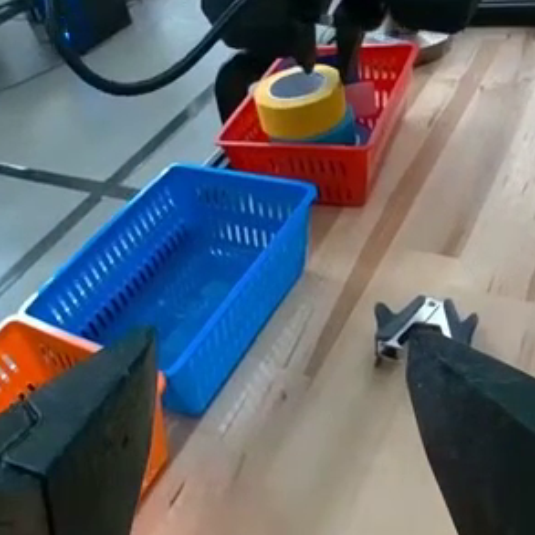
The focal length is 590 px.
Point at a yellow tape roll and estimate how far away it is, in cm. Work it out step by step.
Location: (298, 97)
Opposite edges: (257, 109), (344, 96)
Span in pixels = √((344 - 257)² + (109 - 96)²) = 88 px
Actual span ≈ 5.9 cm
Depth = focal length · actual span / span in pixels = 590 · 5.9 / 88 = 39.6 cm
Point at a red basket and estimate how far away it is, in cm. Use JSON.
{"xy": [340, 167], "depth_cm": 38.9}
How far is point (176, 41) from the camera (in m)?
3.194
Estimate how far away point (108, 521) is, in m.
0.079
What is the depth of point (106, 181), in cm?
227.3
